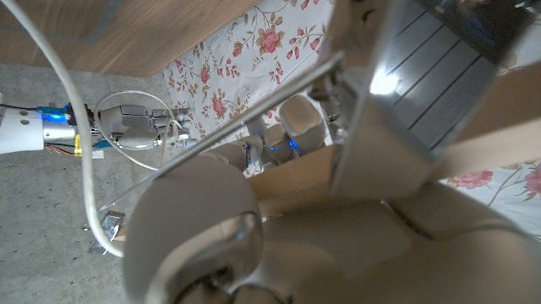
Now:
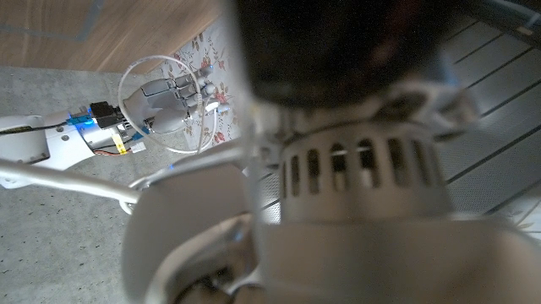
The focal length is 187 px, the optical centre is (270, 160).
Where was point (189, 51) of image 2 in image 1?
[190, 58]
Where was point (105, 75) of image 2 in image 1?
[108, 77]
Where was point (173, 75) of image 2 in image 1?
[174, 80]
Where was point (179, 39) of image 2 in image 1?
[182, 46]
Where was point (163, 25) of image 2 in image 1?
[167, 34]
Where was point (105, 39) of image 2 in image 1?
[112, 43]
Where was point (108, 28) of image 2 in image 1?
[116, 34]
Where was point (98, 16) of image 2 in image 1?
[108, 23]
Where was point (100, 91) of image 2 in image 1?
[102, 92]
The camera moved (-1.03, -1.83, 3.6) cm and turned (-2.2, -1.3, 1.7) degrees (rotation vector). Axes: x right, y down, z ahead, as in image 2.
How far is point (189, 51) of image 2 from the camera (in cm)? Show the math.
Match in image 1: (190, 58)
Lens distortion: small, but non-square pixels can throw off triangulation
Depth ≈ 66.4 cm
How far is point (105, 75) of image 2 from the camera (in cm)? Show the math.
Match in image 1: (108, 77)
Lens distortion: small, but non-square pixels can throw off triangulation
Depth ≈ 69.8 cm
